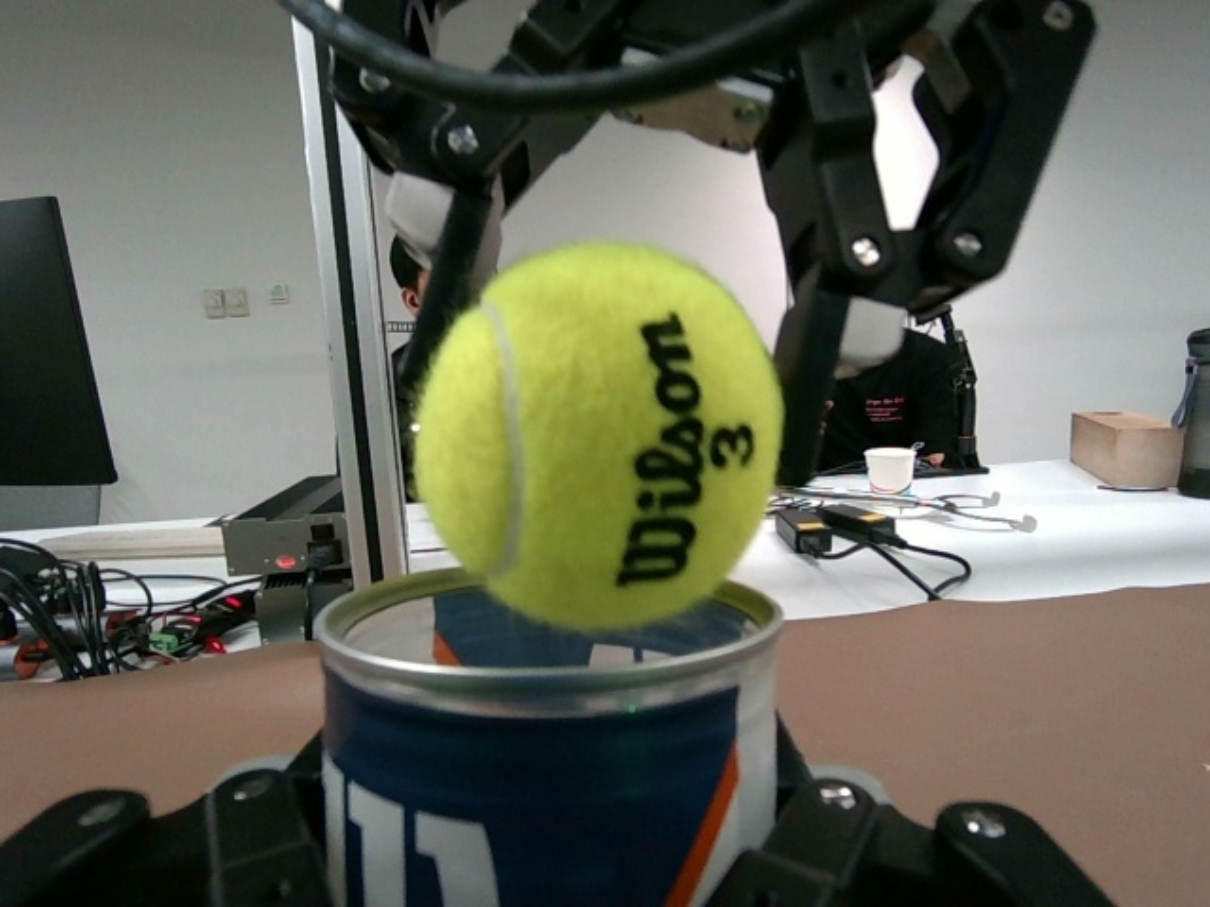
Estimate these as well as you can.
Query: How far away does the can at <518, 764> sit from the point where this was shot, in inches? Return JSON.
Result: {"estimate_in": 3.4}
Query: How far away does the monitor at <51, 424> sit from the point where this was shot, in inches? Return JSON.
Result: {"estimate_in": 32.6}
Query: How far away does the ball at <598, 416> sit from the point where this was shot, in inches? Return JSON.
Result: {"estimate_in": 3.2}
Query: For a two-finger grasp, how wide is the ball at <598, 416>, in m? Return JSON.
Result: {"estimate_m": 0.046}
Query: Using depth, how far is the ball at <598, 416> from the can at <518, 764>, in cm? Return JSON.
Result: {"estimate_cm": 4.2}
